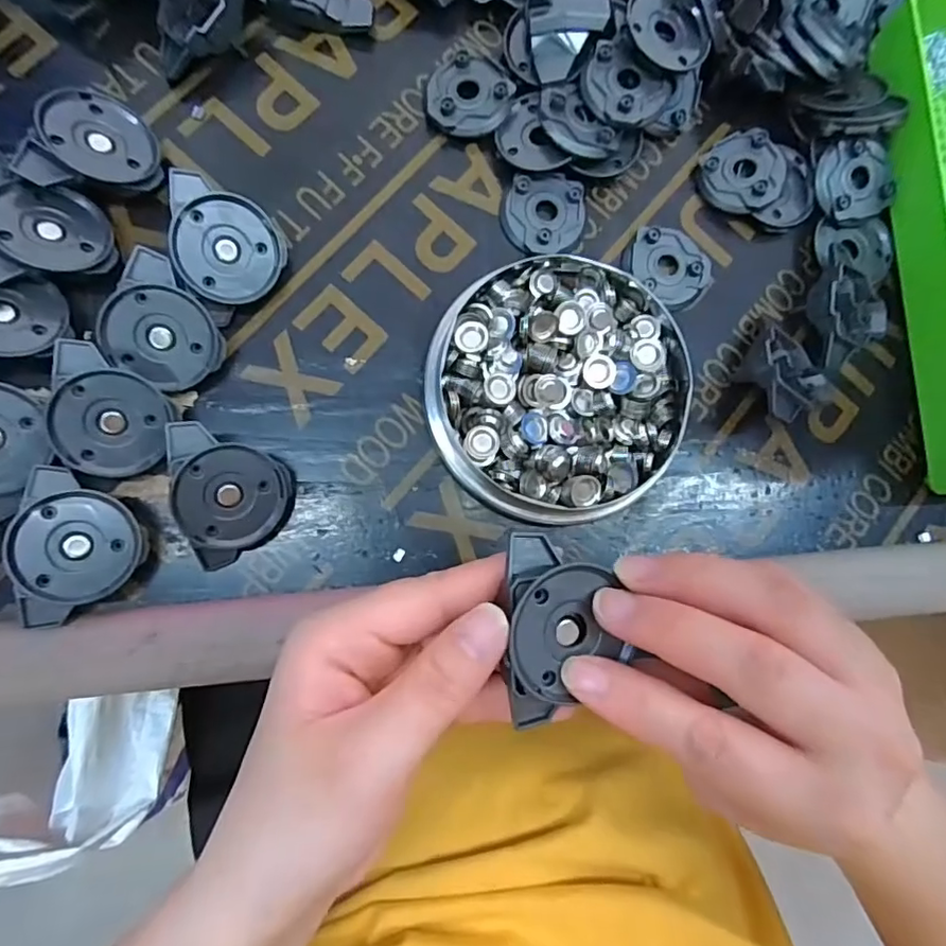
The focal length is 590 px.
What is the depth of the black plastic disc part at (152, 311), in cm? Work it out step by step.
Opposite edges: (109, 295), (223, 361)
True size ≈ 5.3 cm
Size in the image = √((223 − 109)² + (361 − 295)²) = 132 px
Distance from the camera = focal length × true size ÷ size in the image = 590 × 5.3 ÷ 132 = 23.7 cm
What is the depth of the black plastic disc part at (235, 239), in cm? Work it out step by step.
Opposite edges: (205, 179), (205, 304)
True size ≈ 5.2 cm
Size in the image = 304 − 179 = 125 px
Distance from the camera = focal length × true size ÷ size in the image = 590 × 5.2 ÷ 125 = 24.5 cm
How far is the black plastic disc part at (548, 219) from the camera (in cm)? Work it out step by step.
Opposite edges: (500, 215), (586, 215)
True size ≈ 4.1 cm
Size in the image = 586 − 500 = 86 px
Distance from the camera = focal length × true size ÷ size in the image = 590 × 4.1 ÷ 86 = 28.1 cm
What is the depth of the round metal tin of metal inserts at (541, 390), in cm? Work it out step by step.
Opposite edges: (556, 255), (556, 527)
True size ≈ 12.4 cm
Size in the image = 527 − 255 = 272 px
Distance from the camera = focal length × true size ÷ size in the image = 590 × 12.4 ÷ 272 = 26.9 cm
